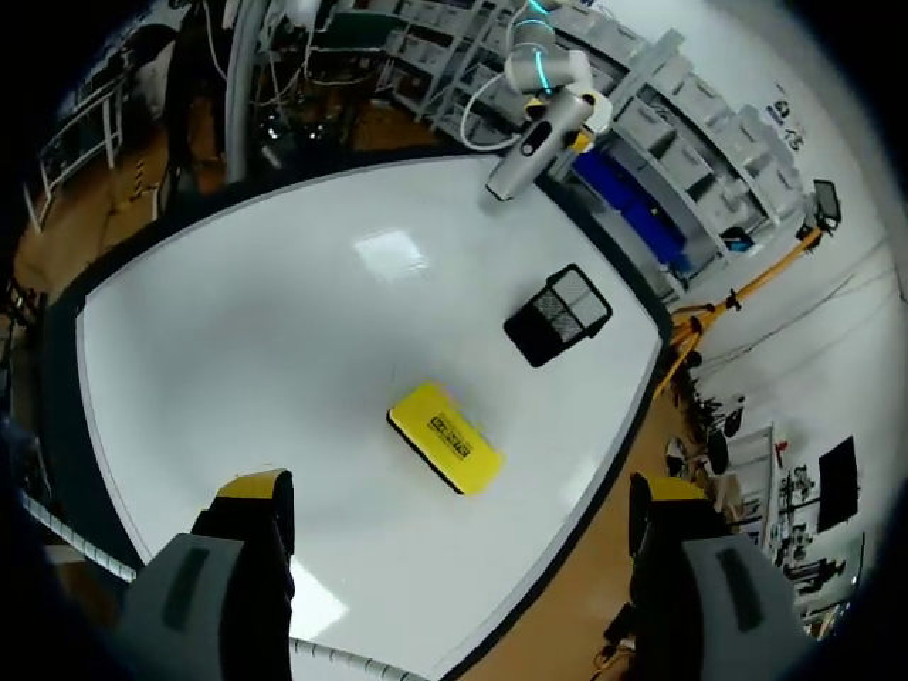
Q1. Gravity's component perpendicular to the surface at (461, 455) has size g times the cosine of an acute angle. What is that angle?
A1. Around 2 degrees

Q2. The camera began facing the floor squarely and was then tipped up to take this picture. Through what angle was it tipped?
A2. Around 35 degrees

